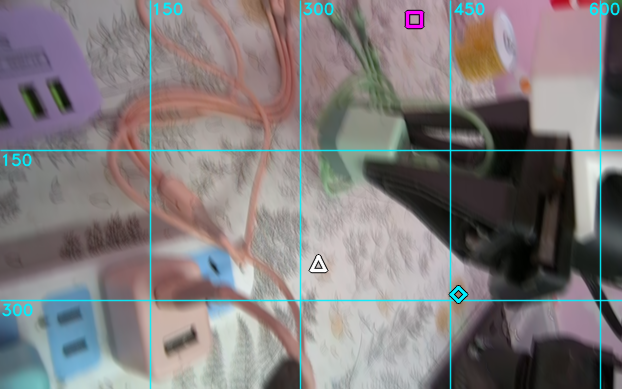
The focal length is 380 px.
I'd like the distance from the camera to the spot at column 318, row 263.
31.1 centimetres
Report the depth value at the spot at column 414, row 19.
42.2 centimetres
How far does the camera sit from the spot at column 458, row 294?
44.2 centimetres
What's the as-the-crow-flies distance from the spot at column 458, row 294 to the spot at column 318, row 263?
22.4 centimetres
